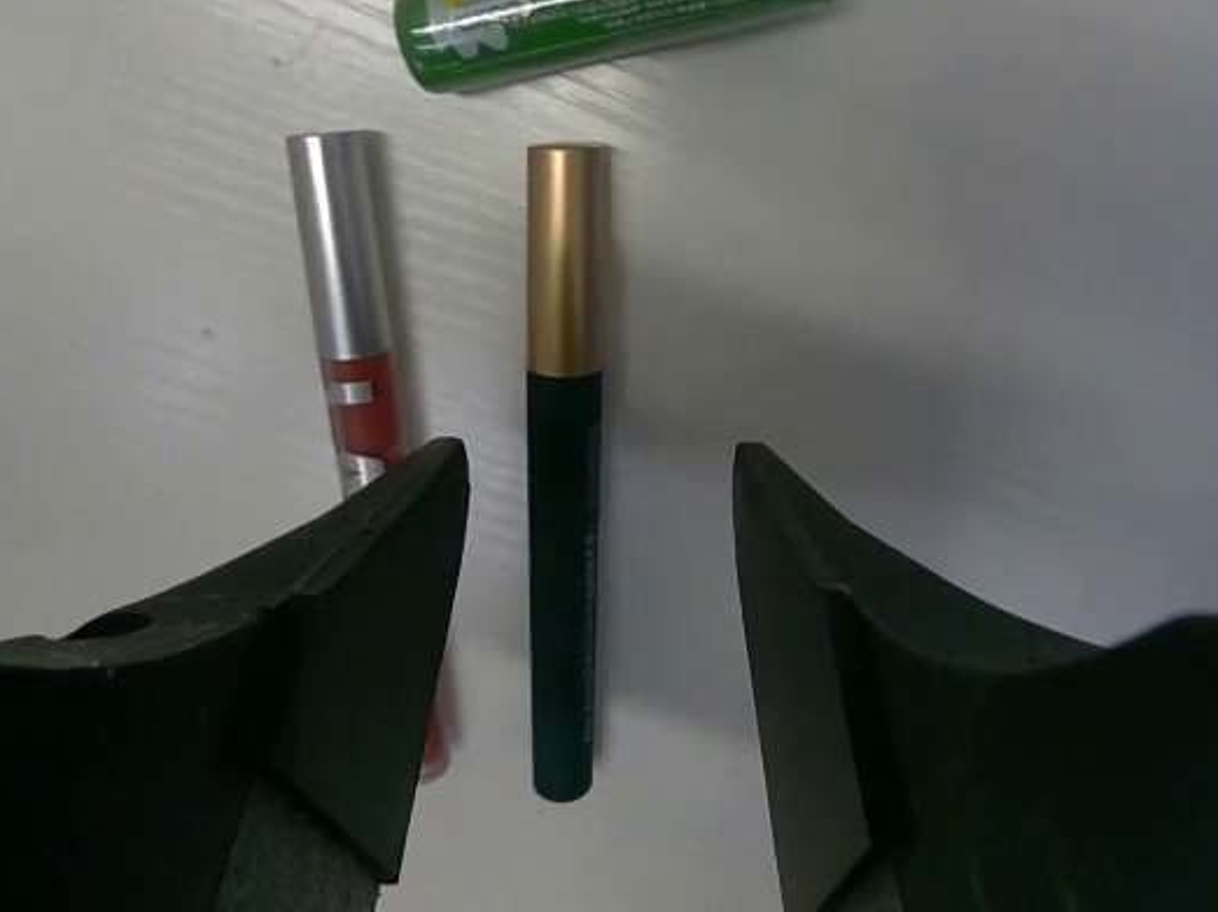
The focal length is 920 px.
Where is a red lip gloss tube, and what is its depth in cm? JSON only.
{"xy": [334, 166], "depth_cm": 15.6}
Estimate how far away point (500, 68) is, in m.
0.14
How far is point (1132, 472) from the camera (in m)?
0.17
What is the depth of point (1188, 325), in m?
0.16
